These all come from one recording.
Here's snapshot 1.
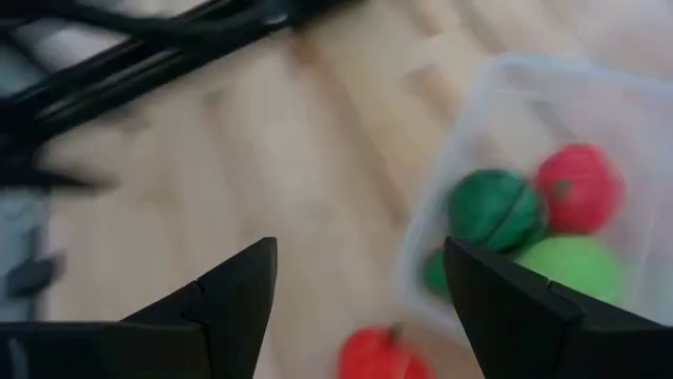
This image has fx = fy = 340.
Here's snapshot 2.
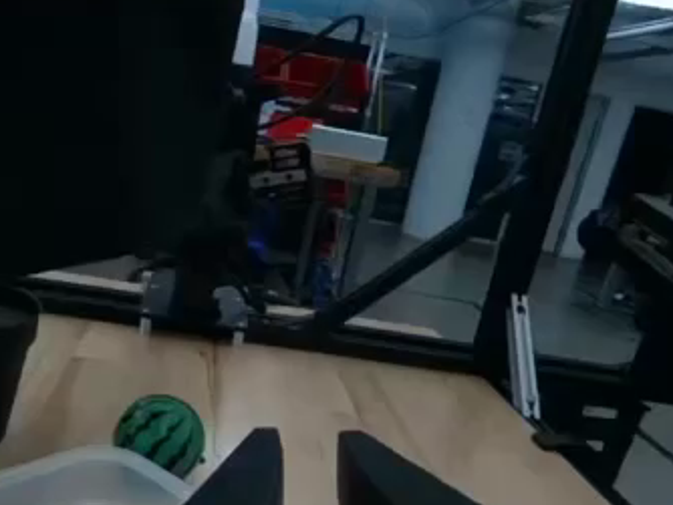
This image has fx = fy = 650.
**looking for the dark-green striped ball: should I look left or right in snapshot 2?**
Left

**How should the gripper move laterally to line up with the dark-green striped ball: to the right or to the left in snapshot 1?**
Right

